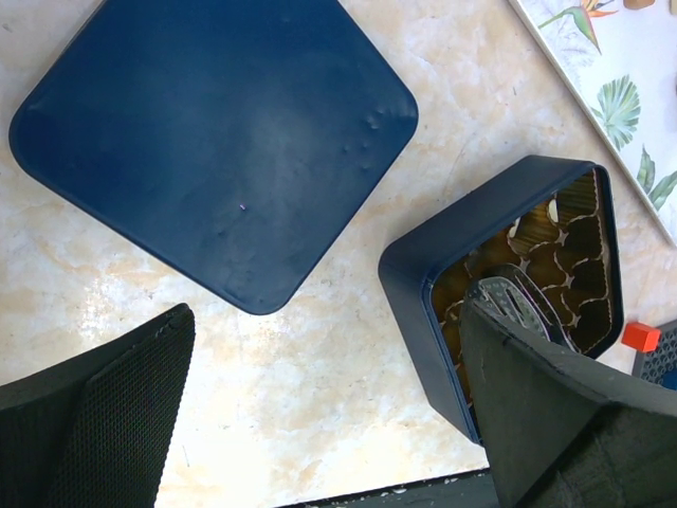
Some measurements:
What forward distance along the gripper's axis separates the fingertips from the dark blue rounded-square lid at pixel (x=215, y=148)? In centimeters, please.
13.6 centimeters

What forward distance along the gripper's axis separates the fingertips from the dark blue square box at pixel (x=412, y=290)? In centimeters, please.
10.1 centimeters

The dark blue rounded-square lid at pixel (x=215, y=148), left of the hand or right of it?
left

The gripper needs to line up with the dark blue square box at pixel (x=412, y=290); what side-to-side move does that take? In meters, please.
right 0.058 meters

